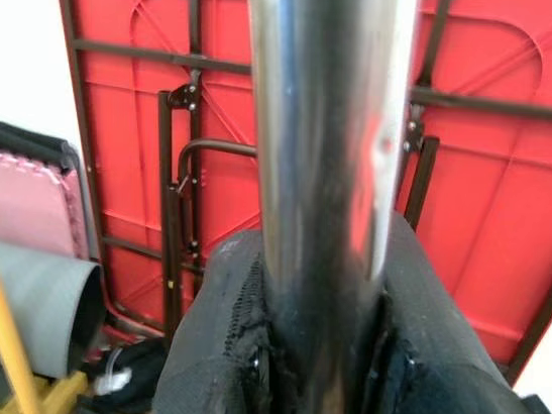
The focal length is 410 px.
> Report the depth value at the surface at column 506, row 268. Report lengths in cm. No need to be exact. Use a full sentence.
The estimated depth of the surface at column 506, row 268 from the camera is 61 centimetres.
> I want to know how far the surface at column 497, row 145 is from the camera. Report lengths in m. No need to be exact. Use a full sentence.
The camera sees the surface at column 497, row 145 at a depth of 0.54 metres.
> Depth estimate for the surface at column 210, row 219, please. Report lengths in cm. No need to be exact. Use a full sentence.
The surface at column 210, row 219 is at a depth of 77 centimetres.
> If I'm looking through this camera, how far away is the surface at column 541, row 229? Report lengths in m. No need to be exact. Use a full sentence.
In camera coordinates, the surface at column 541, row 229 has a depth of 0.57 metres.
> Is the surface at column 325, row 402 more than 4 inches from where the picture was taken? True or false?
false
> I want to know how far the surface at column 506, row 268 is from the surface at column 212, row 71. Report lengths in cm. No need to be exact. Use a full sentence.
The direct distance between the surface at column 506, row 268 and the surface at column 212, row 71 works out to 53 centimetres.
